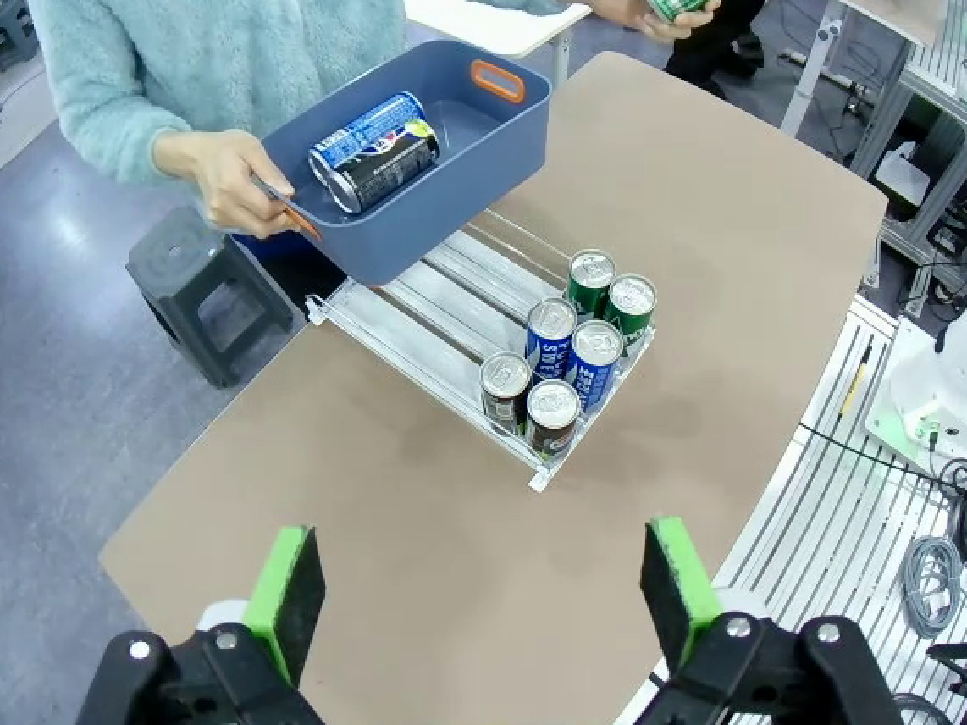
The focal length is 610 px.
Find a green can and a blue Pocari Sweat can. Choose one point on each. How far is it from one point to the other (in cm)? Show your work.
Green can: at (634, 297), depth ≈ 62.3 cm
Blue Pocari Sweat can: at (551, 326), depth ≈ 61.5 cm
Offset in the image plane ≈ 9.4 cm
Depth offset = 62.3 - 61.5 = 0.8 cm
Total distance = √(offset in the image plane² + depth offset²) = √(9.4² + 0.8²) = 9.4 cm
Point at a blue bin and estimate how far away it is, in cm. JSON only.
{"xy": [486, 105], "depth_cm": 72.2}
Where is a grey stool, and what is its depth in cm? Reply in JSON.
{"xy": [182, 261], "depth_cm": 145.9}
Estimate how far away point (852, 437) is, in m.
0.82
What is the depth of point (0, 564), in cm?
144.7
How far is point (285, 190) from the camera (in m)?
0.53
